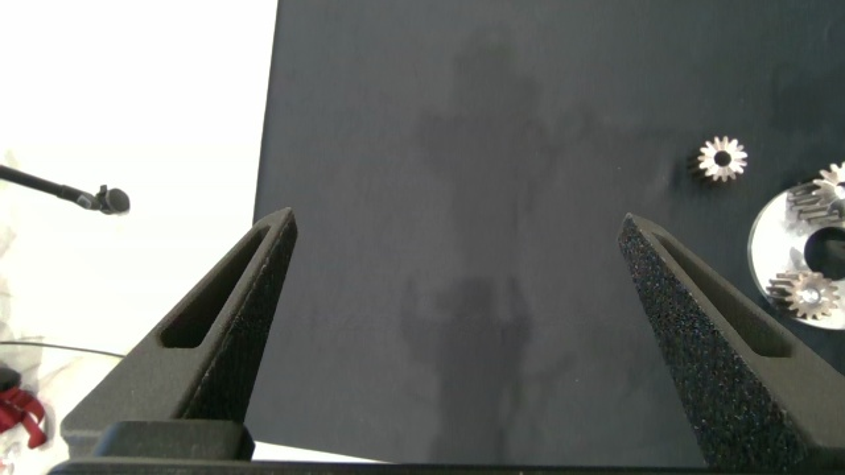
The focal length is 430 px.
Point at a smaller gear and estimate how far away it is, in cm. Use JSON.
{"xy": [802, 290], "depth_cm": 37.5}
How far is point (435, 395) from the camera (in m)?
0.440
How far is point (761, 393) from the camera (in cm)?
7.1
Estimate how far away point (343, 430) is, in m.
0.449
